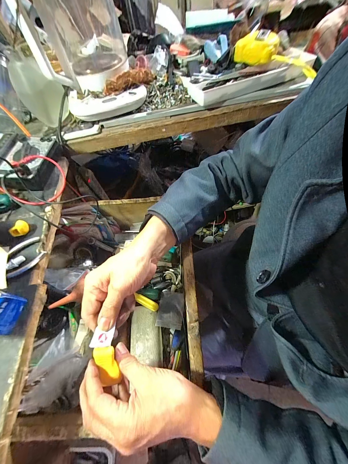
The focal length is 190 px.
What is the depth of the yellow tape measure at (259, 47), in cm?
41.1
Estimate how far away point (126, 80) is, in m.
0.412
